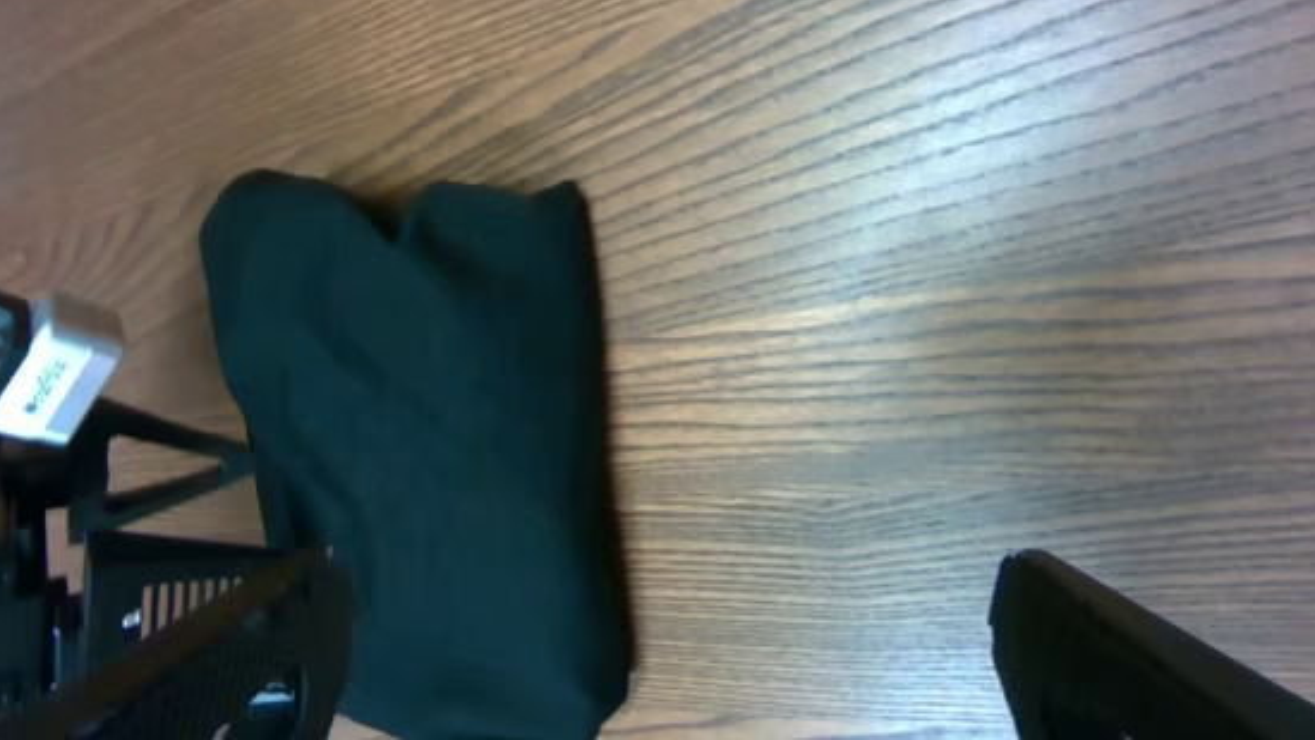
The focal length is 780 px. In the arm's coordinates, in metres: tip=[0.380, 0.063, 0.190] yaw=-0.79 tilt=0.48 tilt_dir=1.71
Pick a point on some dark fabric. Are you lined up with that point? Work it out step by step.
Dark fabric: at (408, 343)
Going straight down, the gripper lands at: (890, 329)
Gap right in the image ~ -0.201 m
Gap up in the image ~ -0.019 m
Image right, in the arm's axes = (cos(yaw), sin(yaw)) = (cos(-0.79), sin(-0.79)) = (0.704, -0.710)
Image up, in the arm's axes = (-sin(yaw), cos(yaw)) = (0.710, 0.704)
Move = gap right * image right + gap up * image up = -0.201 * (0.704, -0.710) + (-0.019) * (0.710, 0.704) = (-0.155, 0.129) m
New position = tip + move = (0.380, 0.063) + (-0.155, 0.129) = (0.225, 0.192) m
Distance to move = sqrt((-0.155)**2 + 0.129**2) = 0.202 m
Lined up (within 0.02 m)? 0.202 >= 0.02, so no
